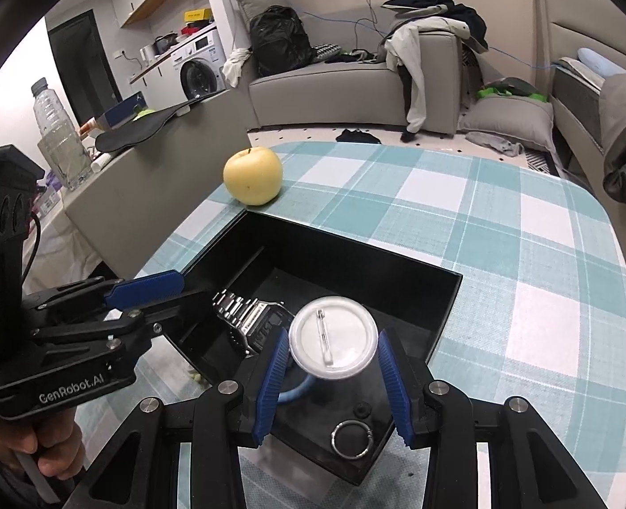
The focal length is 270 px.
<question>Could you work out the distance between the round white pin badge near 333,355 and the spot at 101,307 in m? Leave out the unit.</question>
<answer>0.158</answer>
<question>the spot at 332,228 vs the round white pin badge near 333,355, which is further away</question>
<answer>spot at 332,228</answer>
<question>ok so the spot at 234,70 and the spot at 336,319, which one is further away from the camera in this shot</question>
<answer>spot at 234,70</answer>
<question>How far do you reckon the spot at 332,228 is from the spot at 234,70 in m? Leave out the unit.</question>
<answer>1.541</answer>
